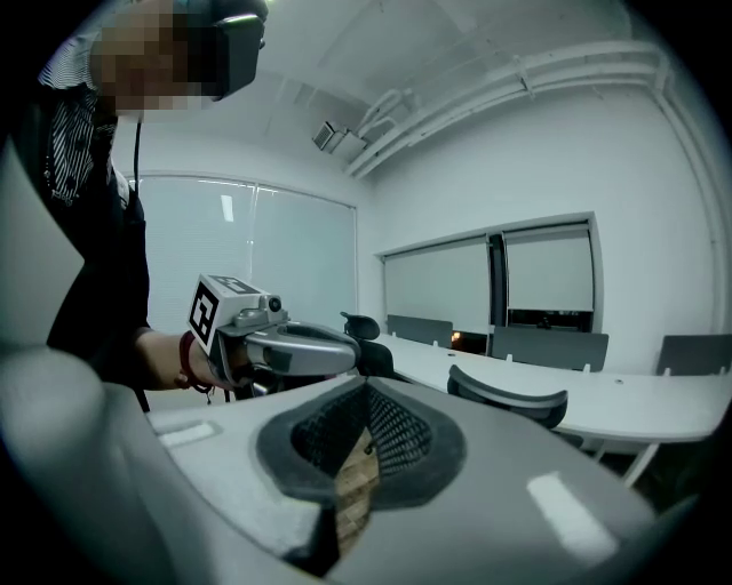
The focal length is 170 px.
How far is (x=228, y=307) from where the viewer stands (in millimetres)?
147

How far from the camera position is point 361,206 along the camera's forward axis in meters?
2.119

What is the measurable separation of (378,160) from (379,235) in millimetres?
930

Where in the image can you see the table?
[606,413]

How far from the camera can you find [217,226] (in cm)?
117.0

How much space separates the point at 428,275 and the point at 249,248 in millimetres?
1787

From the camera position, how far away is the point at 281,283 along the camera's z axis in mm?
1548

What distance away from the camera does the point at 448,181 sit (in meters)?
1.397

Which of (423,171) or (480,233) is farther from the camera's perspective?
(423,171)

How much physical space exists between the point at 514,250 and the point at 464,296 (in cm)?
59.3

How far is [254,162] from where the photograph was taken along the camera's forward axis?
51.49 inches

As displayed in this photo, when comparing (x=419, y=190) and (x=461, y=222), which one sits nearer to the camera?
(x=461, y=222)

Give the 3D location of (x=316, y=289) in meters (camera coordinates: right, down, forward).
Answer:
(-0.545, -0.034, 1.765)

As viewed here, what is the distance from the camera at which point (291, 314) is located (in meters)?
1.599

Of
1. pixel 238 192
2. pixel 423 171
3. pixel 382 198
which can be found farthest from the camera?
pixel 382 198

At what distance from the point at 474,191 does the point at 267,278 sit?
6.628ft

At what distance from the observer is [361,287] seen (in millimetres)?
2123

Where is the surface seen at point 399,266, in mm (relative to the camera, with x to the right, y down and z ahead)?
(392, -323, 2086)
